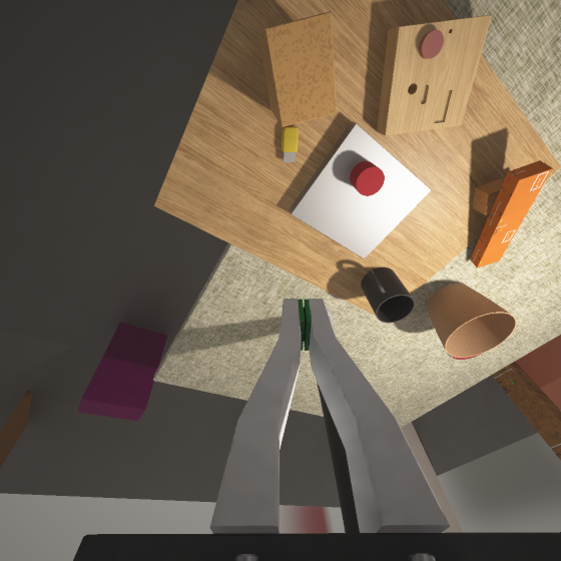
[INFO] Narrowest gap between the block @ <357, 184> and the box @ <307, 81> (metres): 0.067
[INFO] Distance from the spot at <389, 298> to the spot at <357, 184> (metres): 0.231
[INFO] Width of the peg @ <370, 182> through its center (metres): 0.044
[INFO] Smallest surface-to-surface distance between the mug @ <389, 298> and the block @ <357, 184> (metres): 0.028
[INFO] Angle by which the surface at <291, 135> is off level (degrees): 2
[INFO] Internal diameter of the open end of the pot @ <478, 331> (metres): 0.146
